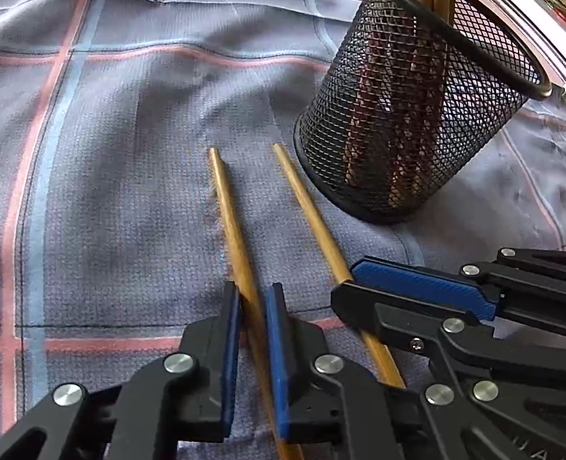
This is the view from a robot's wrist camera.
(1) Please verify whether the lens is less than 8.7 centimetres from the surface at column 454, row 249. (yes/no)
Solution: No
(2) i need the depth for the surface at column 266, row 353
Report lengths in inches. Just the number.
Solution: 4.7
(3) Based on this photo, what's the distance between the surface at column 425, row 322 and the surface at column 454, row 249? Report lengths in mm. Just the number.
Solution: 85
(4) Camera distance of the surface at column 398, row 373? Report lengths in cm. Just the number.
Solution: 13.3
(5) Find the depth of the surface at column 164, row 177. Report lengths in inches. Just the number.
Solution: 5.6
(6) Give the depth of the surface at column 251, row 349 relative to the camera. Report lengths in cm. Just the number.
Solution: 12.1
